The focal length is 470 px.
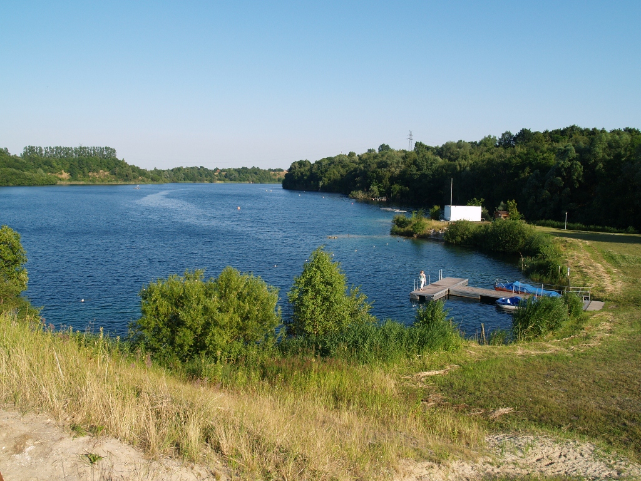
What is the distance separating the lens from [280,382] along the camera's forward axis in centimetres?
1279

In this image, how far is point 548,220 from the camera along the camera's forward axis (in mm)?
67688

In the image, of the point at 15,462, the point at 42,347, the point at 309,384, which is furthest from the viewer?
the point at 309,384

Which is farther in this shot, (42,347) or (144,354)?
(144,354)

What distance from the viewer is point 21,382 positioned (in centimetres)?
809

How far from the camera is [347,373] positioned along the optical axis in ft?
44.9

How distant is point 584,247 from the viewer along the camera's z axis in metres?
45.9

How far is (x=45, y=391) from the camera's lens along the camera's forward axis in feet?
25.0

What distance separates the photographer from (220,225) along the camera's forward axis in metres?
72.8

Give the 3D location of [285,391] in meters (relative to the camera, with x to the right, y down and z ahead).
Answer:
(-0.89, 3.80, 11.88)

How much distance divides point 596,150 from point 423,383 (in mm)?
66358

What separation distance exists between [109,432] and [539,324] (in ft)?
62.9

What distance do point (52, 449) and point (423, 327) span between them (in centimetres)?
1397

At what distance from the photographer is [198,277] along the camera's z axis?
720 inches

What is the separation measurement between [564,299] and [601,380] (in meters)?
12.4

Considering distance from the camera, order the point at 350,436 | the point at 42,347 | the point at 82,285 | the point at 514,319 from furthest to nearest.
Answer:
1. the point at 82,285
2. the point at 514,319
3. the point at 42,347
4. the point at 350,436

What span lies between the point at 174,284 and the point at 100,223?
204 ft

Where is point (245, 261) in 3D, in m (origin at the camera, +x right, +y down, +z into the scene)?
(-6.93, 1.93, 43.19)

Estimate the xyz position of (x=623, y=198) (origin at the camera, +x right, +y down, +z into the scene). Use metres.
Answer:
(38.13, -5.32, 59.25)

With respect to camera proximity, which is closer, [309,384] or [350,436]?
[350,436]

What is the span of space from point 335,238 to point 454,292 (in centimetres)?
2564

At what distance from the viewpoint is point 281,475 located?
675 cm

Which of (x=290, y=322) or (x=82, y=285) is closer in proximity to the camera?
(x=290, y=322)
